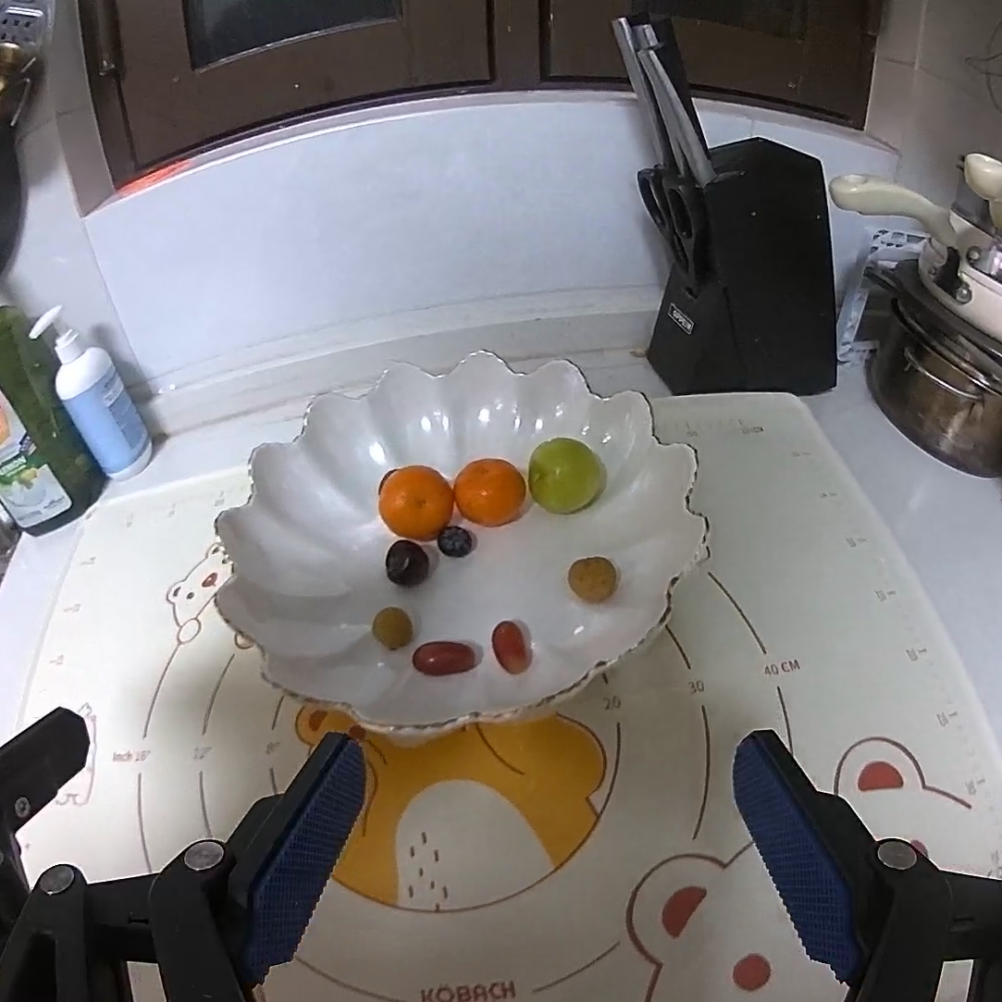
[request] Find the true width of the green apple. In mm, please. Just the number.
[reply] 49
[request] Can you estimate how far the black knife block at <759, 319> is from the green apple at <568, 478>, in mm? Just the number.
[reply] 224
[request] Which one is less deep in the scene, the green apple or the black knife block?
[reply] green apple
